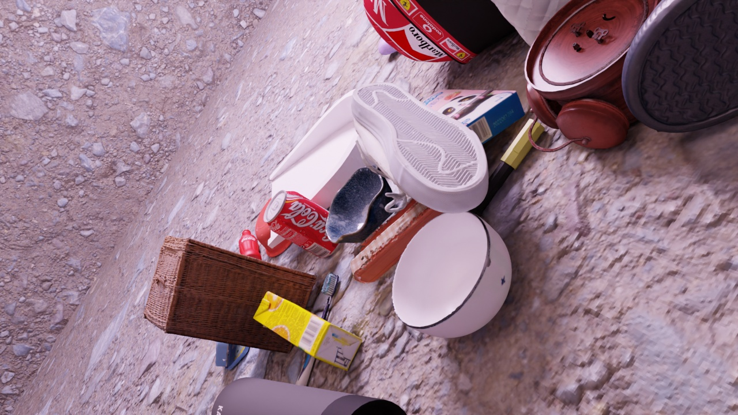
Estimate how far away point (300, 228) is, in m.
0.711
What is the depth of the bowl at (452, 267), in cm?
46.9
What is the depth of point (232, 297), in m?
0.650
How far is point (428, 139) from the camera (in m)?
0.498
